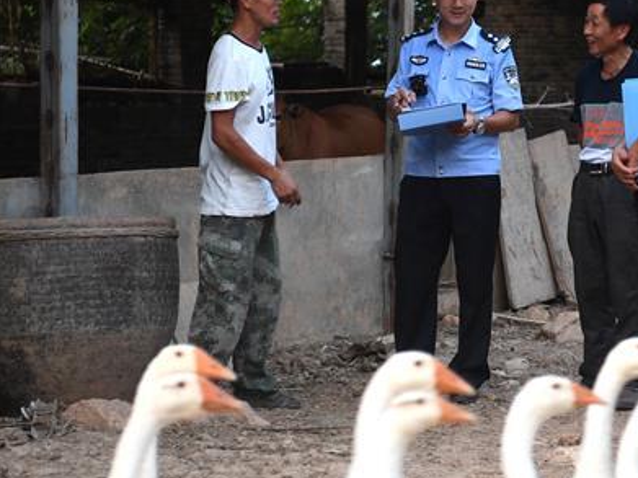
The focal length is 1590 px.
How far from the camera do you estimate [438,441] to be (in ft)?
21.3

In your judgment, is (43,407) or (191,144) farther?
(191,144)

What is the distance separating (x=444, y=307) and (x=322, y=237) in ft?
3.99

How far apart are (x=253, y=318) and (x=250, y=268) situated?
265mm

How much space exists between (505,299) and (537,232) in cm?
65

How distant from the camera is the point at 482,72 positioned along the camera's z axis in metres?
7.20

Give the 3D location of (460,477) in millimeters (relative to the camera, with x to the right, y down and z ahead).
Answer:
(520, 873, 5818)

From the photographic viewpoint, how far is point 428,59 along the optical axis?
729 cm

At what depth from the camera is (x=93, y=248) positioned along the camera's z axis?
669cm

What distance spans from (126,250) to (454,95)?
1.64 meters

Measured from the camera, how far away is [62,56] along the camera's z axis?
289 inches

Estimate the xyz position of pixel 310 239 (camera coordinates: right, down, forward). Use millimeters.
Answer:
(-44, -1, 8940)

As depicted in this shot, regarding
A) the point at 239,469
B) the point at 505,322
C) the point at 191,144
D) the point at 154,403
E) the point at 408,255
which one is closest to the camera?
the point at 154,403

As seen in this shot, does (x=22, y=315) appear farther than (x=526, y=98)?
No

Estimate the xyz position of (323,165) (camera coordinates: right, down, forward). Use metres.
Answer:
(0.03, -0.42, 9.07)

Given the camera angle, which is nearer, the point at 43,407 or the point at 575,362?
the point at 43,407

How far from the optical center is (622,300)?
687 centimetres

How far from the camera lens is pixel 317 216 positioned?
29.5ft

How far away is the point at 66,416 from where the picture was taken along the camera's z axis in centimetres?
661

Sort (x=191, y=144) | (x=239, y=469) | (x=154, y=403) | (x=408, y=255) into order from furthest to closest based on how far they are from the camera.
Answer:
1. (x=191, y=144)
2. (x=408, y=255)
3. (x=239, y=469)
4. (x=154, y=403)

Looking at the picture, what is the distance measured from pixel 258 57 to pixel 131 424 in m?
3.54

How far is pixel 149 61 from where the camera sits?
18008 millimetres

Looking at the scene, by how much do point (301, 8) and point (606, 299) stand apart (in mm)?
16927
